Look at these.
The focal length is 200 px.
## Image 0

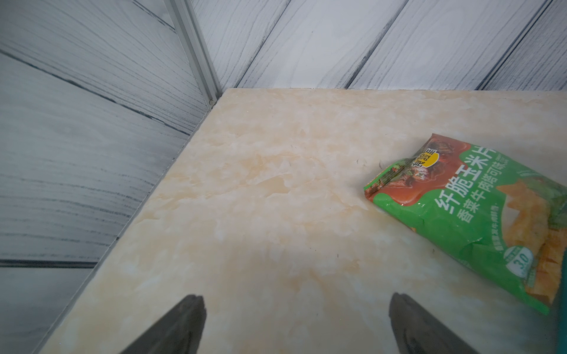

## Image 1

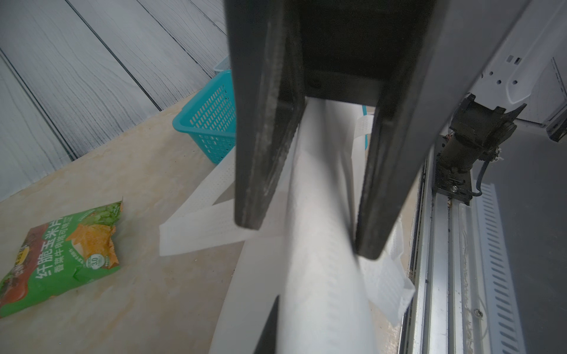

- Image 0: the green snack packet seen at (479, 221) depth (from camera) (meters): 0.153
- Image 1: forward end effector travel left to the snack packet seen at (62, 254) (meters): 0.138
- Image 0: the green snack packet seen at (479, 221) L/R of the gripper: right
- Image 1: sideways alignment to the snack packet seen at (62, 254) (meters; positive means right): -0.307
